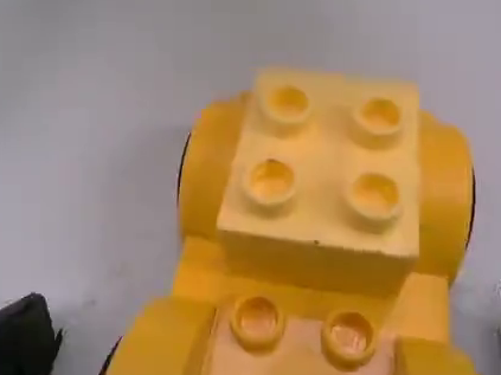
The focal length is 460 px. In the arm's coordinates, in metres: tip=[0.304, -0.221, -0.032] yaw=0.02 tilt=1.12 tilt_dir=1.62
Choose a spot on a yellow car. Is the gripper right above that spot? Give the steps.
Yellow car: pixel (155, 364)
Going straight down, the gripper lands at: (280, 318)
Offset right in the image ≈ -0.018 m
Offset up in the image ≈ -0.014 m
Image right, in the arm's axes = (cos(yaw), sin(yaw)) = (cos(0.02), sin(0.02)) = (1.000, 0.020)
Image up, in the arm's axes = (-sin(yaw), cos(yaw)) = (-0.020, 1.000)
Move = offset right * image right + offset up * image up = -0.018 * (1.000, 0.020) + (-0.014) * (-0.020, 1.000) = (-0.018, -0.014) m
Goal = tip + move = (0.304, -0.221) + (-0.018, -0.014) = (0.286, -0.235) m
Length of the move = sqrt((-0.018)^2 + (-0.014)^2) = 0.023 m
Lined up (within 0.02 m)? 0.023 >= 0.02, so no
